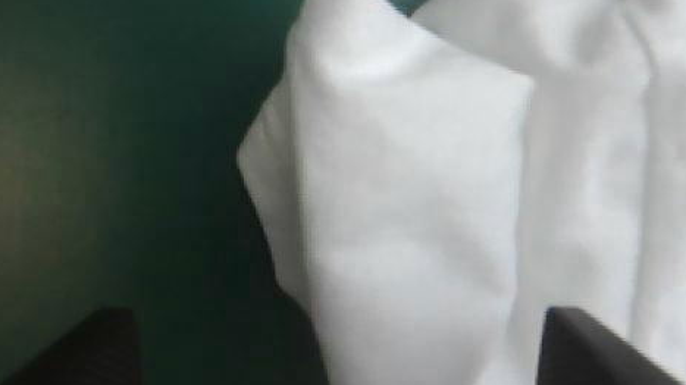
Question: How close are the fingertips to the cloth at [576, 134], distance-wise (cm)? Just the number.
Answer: 7.5

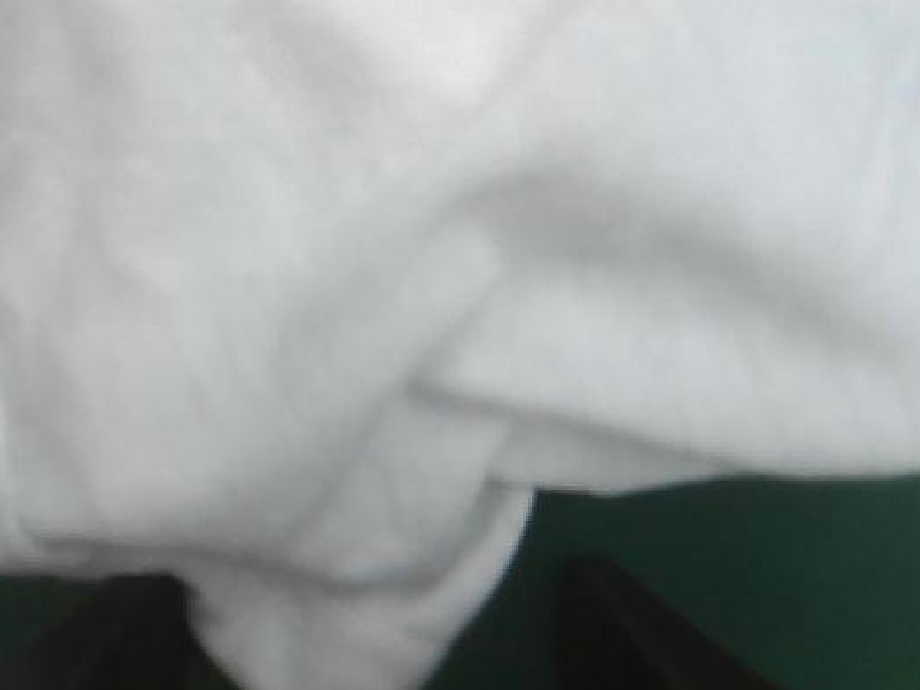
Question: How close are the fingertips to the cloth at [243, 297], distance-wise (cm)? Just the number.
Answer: 5.0

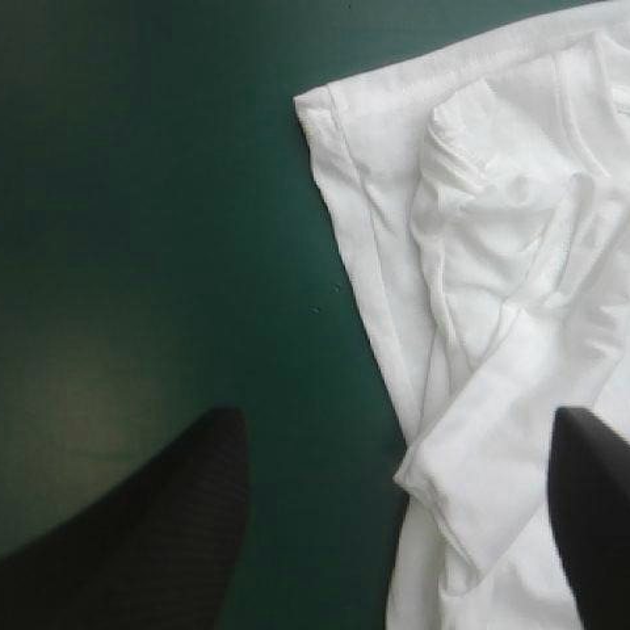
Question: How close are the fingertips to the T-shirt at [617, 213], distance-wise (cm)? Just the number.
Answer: 19.7

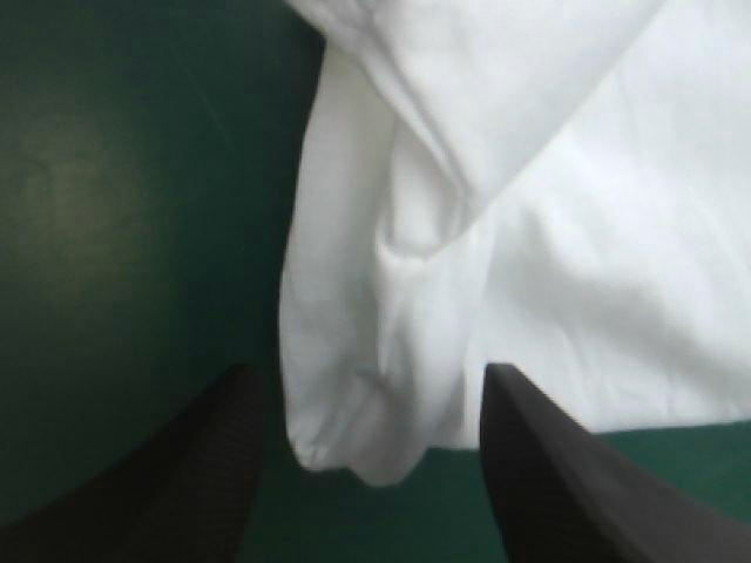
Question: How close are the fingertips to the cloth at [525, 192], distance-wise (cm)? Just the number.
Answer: 5.7

